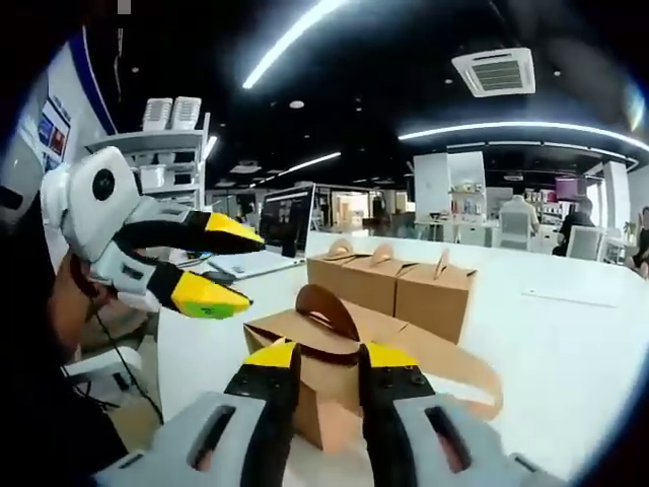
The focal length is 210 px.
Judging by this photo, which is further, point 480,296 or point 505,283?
point 505,283

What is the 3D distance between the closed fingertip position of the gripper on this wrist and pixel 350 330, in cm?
0.8

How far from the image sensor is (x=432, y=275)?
0.253 meters

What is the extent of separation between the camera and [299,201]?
0.730 metres

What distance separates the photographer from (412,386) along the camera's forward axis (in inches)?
2.43

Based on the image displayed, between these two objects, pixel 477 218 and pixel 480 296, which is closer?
pixel 480 296

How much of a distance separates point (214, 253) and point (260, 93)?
326.4 centimetres

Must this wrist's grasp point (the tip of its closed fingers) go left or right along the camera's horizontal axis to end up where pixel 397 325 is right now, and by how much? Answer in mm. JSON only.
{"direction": "right", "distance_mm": 41}

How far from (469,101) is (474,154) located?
1314 mm

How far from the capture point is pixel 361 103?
109.41 inches

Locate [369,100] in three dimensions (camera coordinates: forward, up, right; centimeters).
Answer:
(266.2, 217.9, 60.9)

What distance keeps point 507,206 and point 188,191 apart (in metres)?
3.571

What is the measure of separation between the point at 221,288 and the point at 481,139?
519.7cm

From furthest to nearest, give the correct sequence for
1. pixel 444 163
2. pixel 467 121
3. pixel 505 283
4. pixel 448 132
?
1. pixel 444 163
2. pixel 448 132
3. pixel 467 121
4. pixel 505 283

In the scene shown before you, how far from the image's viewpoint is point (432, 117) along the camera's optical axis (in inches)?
111.58

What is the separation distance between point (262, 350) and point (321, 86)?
10.361 feet

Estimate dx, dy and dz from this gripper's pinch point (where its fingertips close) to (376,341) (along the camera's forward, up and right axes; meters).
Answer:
(0.001, -0.008, 0.020)

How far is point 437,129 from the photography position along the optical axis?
3.153 metres

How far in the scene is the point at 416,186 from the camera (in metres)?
4.840

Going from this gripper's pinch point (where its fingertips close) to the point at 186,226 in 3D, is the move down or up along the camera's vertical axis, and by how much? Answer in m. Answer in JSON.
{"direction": "up", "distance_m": 0.069}

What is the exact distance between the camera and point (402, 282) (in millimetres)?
260

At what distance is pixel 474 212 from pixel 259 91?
3.972 m

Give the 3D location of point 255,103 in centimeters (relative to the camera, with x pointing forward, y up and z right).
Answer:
(265.9, 219.9, -115.8)

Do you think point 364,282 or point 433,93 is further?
point 433,93

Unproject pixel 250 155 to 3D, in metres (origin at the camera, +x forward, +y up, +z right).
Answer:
(4.711, 2.208, -1.936)

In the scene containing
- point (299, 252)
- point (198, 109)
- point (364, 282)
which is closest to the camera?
point (364, 282)

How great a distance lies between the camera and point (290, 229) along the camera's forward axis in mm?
743
